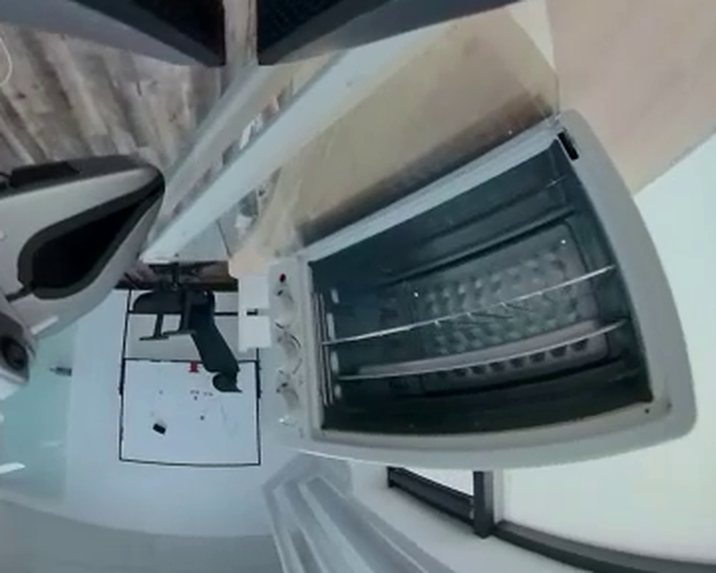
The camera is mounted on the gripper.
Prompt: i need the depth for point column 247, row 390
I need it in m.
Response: 2.39

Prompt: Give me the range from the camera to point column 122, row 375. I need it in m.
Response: 1.99

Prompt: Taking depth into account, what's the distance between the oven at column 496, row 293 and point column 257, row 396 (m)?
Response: 2.37

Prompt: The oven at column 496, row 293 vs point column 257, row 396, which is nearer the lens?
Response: oven at column 496, row 293

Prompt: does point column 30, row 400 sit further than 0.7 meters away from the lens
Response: yes

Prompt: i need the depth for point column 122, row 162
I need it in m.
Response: 0.10

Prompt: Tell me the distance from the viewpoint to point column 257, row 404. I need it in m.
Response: 2.42

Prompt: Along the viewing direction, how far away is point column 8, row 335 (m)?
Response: 0.07

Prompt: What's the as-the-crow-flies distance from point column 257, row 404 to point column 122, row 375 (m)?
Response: 1.16

